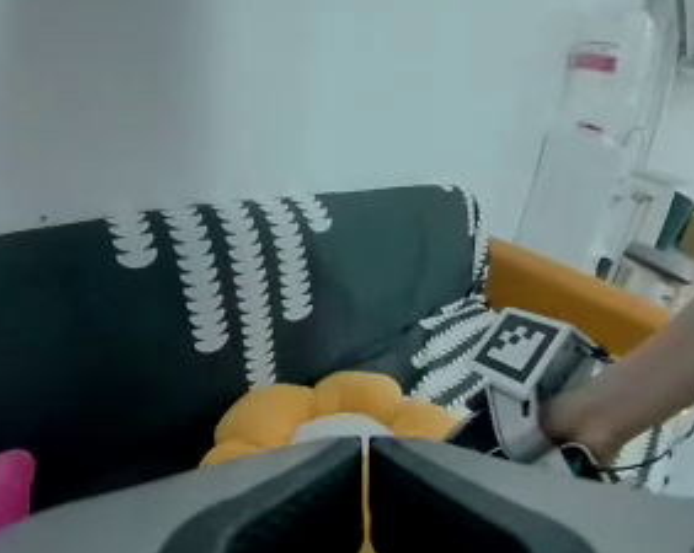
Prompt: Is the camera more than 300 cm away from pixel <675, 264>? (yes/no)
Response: No.

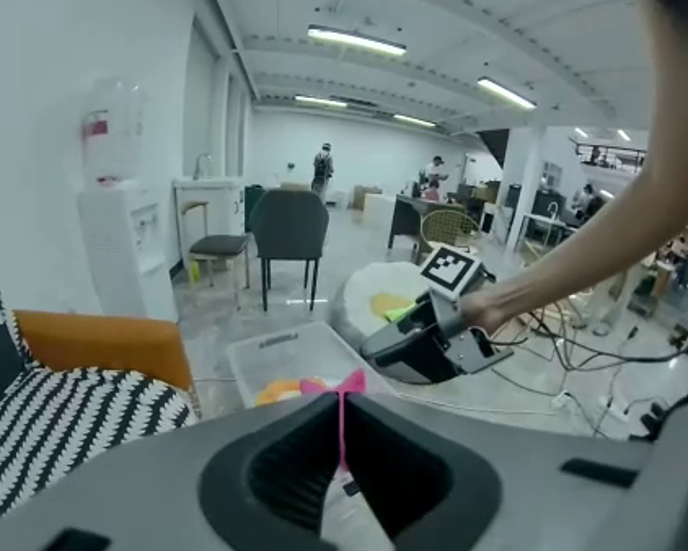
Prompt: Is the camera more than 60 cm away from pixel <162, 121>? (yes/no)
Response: Yes.

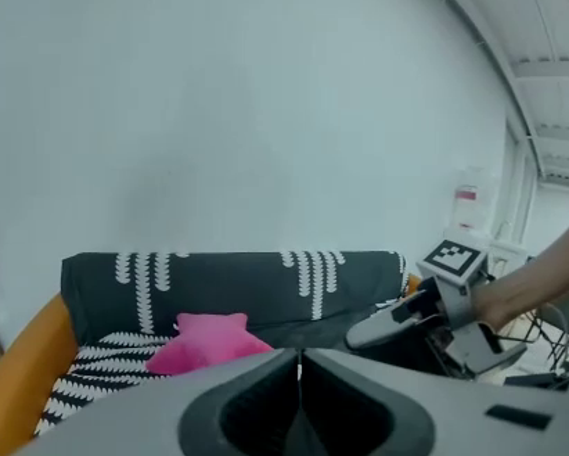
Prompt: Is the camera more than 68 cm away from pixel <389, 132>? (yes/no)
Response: Yes.

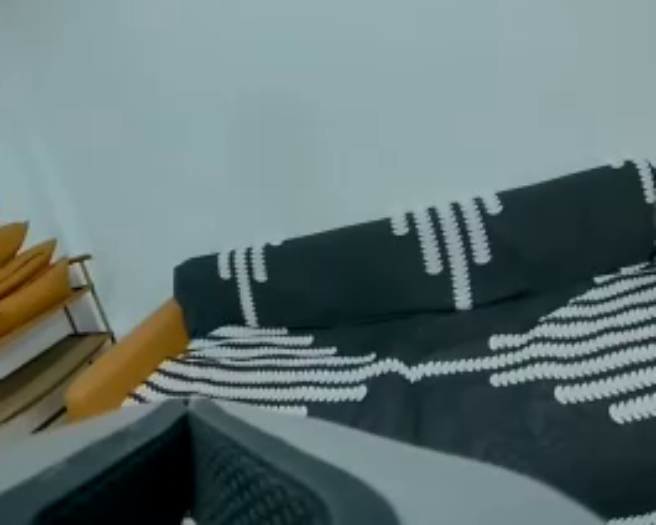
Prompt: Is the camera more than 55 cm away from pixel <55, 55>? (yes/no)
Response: Yes.

